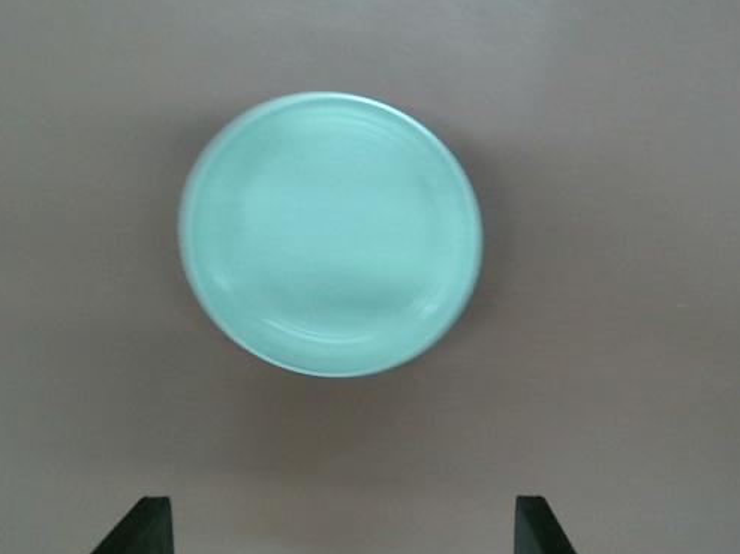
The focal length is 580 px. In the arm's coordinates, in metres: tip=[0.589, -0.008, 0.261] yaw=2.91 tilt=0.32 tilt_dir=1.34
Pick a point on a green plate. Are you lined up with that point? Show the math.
Green plate: at (330, 235)
Where the gripper would land: (365, 228)
Gap right in the image: about -0.026 m
Gap up in the image: about -0.005 m
Image right, in the arm's axes = (cos(yaw), sin(yaw)) = (cos(2.91), sin(2.91)) = (-0.973, 0.230)
Image up, in the arm's axes = (-sin(yaw), cos(yaw)) = (-0.230, -0.973)
Move = gap right * image right + gap up * image up = -0.026 * (-0.973, 0.230) + (-0.005) * (-0.230, -0.973) = (0.026, -0.001) m
Goal = tip + move = (0.589, -0.008) + (0.026, -0.001) = (0.615, -0.009) m
Length of the move = sqrt(0.026^2 + (-0.001)^2) = 0.026 m
Lined up (within 0.02 m)? 0.026 >= 0.02, so no
